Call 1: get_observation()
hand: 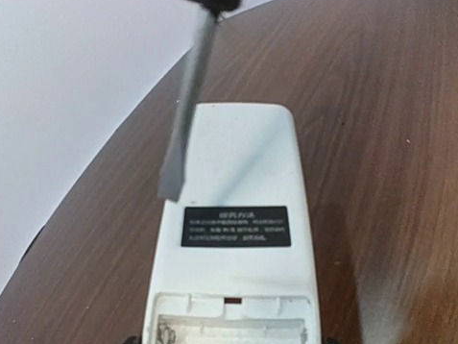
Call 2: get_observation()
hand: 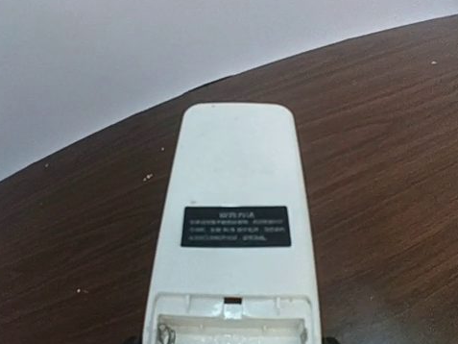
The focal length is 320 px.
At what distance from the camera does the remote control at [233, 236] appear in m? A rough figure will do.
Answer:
0.11 m
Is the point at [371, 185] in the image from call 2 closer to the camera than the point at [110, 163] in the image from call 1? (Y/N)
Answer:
Y
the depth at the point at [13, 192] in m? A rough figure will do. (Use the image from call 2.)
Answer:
0.41 m
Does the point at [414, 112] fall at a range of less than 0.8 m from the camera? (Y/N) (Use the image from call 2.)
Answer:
Y
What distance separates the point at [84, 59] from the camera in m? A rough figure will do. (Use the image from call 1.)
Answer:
0.55 m
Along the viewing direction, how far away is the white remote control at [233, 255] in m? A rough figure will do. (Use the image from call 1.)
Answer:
0.10 m
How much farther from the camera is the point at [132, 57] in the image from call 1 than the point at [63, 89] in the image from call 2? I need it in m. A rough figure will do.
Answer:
0.18 m
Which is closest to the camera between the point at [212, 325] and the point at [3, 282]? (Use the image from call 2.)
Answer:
the point at [212, 325]
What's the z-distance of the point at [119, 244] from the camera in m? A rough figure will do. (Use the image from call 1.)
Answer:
0.30 m
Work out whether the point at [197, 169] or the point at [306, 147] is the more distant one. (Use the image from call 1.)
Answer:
the point at [306, 147]
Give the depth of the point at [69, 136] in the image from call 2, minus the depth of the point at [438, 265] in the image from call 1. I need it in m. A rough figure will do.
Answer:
0.35 m
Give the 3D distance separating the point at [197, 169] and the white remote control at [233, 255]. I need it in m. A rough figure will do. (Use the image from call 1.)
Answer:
0.04 m
